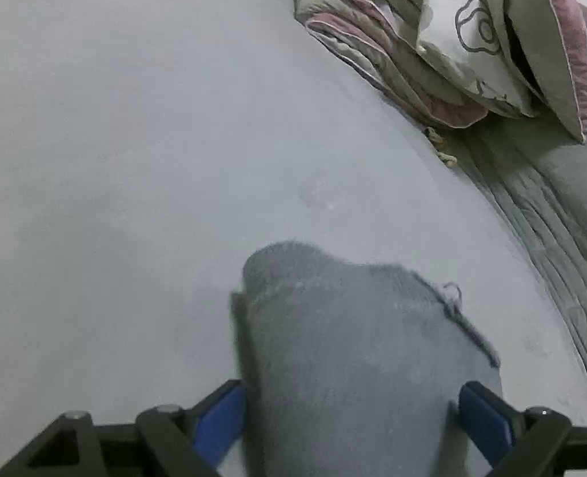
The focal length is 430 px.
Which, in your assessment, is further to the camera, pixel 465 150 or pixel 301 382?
pixel 465 150

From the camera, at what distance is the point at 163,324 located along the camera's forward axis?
0.487ft

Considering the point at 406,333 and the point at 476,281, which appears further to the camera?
the point at 476,281

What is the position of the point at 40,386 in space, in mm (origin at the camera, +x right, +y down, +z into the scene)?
(-75, 40, 104)

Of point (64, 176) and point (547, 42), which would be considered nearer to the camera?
point (64, 176)

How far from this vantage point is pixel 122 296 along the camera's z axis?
144 millimetres

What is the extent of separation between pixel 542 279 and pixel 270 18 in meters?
0.645

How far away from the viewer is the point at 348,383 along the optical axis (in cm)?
13.0

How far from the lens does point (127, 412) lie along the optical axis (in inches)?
4.59

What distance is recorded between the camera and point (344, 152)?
411 mm

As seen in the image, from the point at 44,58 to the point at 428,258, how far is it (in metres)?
0.349

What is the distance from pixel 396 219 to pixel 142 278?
11.06 inches

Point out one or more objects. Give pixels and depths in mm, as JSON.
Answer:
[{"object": "folded blue-grey garment", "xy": [357, 342], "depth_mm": 144}, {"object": "pale bed sheet", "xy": [100, 113], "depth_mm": 200}, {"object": "folded quilt", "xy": [448, 16], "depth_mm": 697}]

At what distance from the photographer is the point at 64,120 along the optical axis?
0.179m

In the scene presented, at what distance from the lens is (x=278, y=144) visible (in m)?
0.317

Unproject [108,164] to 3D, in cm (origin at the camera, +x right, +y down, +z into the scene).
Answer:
(-8.5, -3.5, 18.3)

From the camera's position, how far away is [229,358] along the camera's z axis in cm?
15.8

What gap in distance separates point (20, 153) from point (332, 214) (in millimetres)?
211
